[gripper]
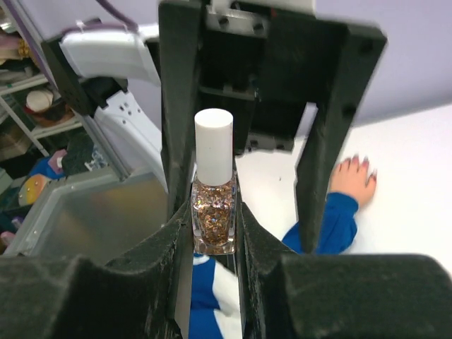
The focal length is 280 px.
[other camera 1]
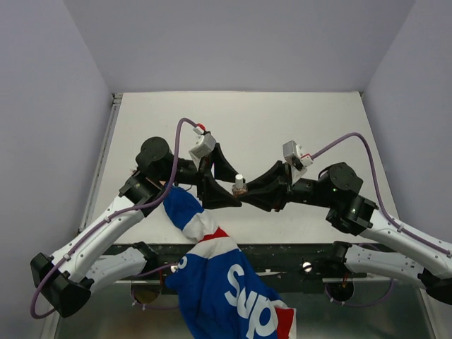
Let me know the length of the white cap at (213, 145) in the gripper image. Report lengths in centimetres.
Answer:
3.3 cm
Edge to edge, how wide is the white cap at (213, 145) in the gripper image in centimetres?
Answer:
1.5 cm
